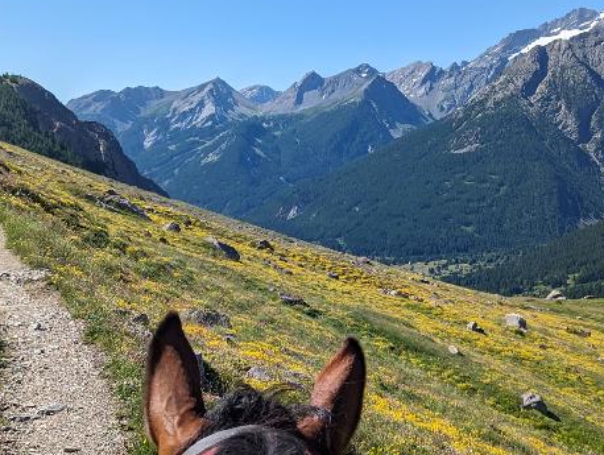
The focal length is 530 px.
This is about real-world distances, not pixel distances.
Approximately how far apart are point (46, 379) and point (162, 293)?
12.7m

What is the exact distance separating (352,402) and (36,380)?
1225cm

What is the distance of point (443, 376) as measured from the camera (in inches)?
1167

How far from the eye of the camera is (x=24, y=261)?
76.7ft

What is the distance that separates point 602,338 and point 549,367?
28.5 m

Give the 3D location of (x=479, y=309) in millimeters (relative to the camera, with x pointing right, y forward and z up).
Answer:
(22481, 64436, -10525)

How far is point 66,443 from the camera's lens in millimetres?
10873

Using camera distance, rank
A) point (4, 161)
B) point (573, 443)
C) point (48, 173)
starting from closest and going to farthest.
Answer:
1. point (573, 443)
2. point (4, 161)
3. point (48, 173)

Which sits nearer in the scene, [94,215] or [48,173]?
[94,215]

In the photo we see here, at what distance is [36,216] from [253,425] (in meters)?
34.9

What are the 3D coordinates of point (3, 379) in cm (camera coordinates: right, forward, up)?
(-695, 1295, -364)

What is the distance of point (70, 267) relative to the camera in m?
24.5

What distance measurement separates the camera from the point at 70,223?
123 feet

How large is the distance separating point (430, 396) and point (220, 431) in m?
21.4

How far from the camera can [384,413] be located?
16.7 metres

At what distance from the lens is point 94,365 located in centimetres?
1487

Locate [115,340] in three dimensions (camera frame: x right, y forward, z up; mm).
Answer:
(-5536, 16355, -3501)

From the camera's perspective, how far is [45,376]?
44.8ft

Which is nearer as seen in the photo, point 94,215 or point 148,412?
point 148,412

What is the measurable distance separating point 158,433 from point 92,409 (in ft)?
34.6

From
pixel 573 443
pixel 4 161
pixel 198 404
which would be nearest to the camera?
pixel 198 404

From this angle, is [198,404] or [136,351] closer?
[198,404]

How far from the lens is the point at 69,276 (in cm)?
2273
